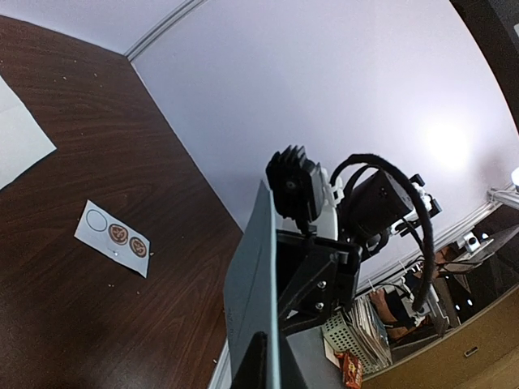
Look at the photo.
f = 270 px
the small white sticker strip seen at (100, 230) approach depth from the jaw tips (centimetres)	19.6
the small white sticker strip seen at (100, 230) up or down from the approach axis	down
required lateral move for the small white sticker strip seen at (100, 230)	left
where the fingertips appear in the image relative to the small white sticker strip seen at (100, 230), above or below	below
